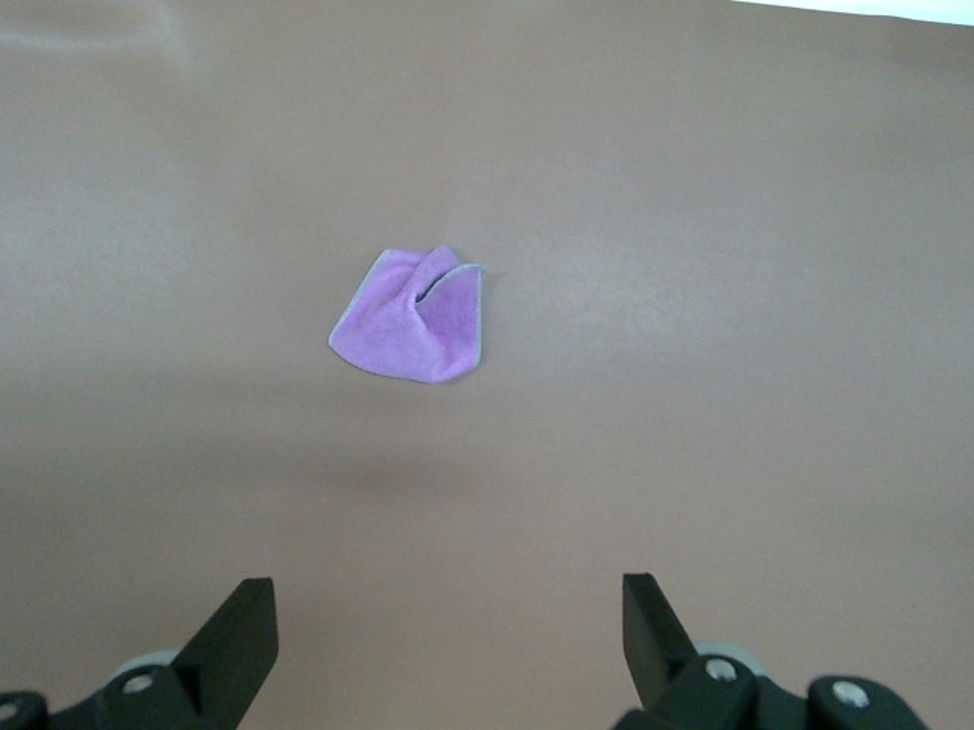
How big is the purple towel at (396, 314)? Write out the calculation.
True size: about 13.8 cm
Opposite edges: (344, 314), (480, 314)
Apparent size = 480 - 344 = 136 px
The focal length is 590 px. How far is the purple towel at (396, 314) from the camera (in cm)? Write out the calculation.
Distance from the camera = focal length * true size / apparent size = 590 * 13.8 / 136 = 59.9 cm
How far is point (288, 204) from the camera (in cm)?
60.1
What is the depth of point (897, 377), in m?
0.612
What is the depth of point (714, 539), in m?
0.626
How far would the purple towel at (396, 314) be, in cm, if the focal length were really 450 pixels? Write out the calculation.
Distance from the camera = focal length * true size / apparent size = 450 * 13.8 / 136 = 45.7 cm
